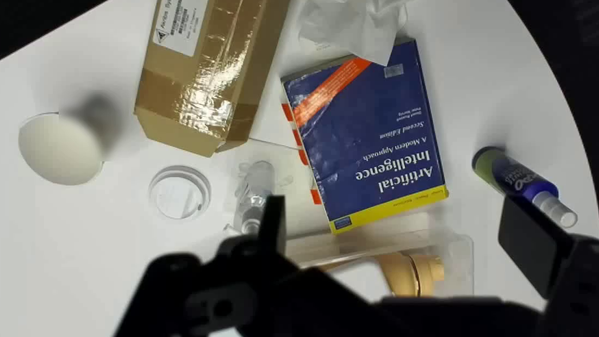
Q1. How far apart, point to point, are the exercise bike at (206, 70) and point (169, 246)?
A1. not in view

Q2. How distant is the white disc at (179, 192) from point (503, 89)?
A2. approximately 0.505 m

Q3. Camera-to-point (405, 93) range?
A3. approximately 0.531 m

